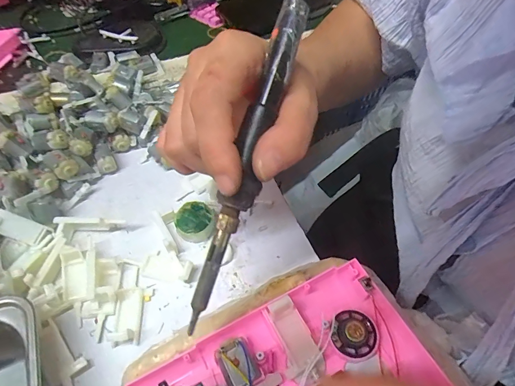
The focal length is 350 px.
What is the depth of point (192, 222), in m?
0.29
